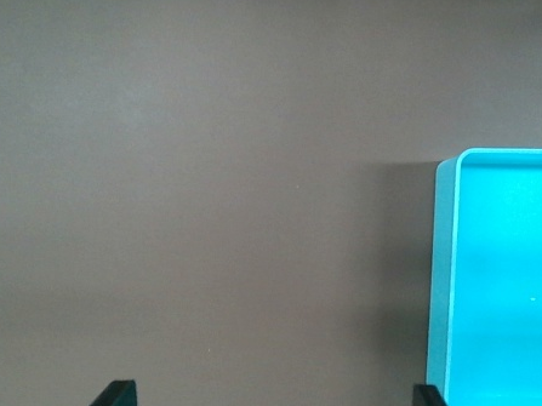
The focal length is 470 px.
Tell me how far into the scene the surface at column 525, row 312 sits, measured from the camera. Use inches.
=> Looks like 19.3 inches.
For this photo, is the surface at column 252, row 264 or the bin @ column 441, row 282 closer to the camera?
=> Should be the bin @ column 441, row 282.
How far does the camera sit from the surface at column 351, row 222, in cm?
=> Around 50.0 centimetres.
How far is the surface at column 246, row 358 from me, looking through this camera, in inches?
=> The depth is 20.5 inches.
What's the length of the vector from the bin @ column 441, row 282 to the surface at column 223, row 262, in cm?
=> About 23.0 centimetres, straight-line.
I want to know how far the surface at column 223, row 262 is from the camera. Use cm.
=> That's 51.5 centimetres.
